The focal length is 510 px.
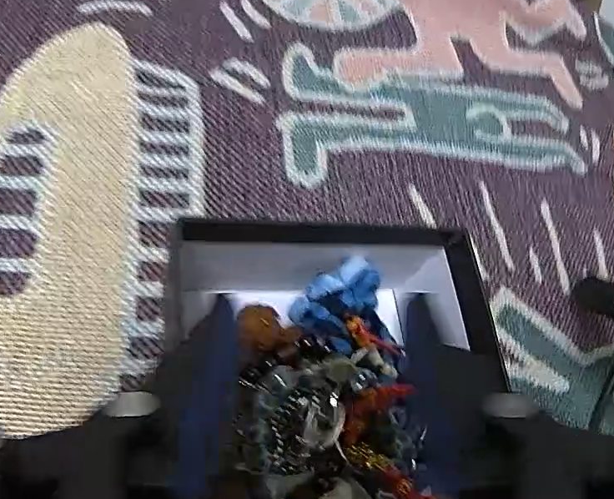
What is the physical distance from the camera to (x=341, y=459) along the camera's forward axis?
161 mm

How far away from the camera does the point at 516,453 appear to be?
7.3cm

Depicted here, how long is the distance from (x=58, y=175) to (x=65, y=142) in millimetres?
17

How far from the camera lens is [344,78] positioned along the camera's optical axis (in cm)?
28.1

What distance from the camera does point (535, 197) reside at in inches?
11.46

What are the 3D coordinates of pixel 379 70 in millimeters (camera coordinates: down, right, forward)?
(-108, 44, 296)

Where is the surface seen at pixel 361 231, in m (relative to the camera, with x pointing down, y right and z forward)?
(-0.006, 0.018, 0.171)

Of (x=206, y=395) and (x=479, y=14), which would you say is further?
(x=479, y=14)

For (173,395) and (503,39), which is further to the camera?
(503,39)

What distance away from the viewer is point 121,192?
0.679 feet

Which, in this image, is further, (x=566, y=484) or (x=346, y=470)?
(x=346, y=470)

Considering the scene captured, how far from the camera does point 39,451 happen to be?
0.073 meters

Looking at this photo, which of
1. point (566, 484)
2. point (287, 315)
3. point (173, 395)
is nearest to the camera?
point (566, 484)

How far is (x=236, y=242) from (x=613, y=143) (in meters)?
0.340

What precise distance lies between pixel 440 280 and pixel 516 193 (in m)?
0.130

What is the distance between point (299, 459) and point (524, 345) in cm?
14.0

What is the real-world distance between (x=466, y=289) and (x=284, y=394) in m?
0.074

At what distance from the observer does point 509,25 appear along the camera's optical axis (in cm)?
36.8

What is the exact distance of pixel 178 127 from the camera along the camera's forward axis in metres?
0.230

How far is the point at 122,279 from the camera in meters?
0.191

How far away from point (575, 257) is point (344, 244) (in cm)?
18.2

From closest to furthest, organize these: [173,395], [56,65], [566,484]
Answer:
1. [566,484]
2. [173,395]
3. [56,65]

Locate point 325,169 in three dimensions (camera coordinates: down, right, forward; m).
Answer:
(-0.038, 0.009, 0.247)
